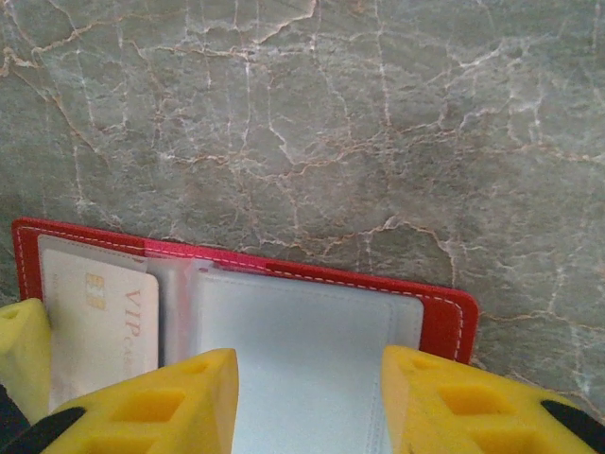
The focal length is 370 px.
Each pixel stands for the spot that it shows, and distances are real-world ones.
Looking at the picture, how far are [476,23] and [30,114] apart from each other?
140 millimetres

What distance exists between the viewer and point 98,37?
111 millimetres

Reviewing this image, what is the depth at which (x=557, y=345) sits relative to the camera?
9.2cm

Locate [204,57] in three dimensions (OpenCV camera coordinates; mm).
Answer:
(-29, -47, 103)

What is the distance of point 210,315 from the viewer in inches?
4.58

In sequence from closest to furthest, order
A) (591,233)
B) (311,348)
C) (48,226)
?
(591,233), (311,348), (48,226)

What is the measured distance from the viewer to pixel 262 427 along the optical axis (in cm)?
11.9

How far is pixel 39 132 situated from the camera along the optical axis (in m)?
0.125

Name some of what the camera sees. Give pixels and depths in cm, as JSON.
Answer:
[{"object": "whitish credit card", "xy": [105, 326], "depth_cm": 12.8}]

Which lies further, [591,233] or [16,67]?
[16,67]

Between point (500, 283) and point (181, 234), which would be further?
point (181, 234)

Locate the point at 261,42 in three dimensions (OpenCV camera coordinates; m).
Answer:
(-0.012, -0.048, 0.098)

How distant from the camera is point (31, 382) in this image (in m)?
0.110

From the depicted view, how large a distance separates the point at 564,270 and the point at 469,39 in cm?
5.9

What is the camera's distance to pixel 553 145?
0.275 feet

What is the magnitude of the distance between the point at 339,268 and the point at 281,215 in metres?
0.022

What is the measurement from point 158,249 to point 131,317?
2.6 cm

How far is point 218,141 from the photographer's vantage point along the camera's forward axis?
0.107 metres
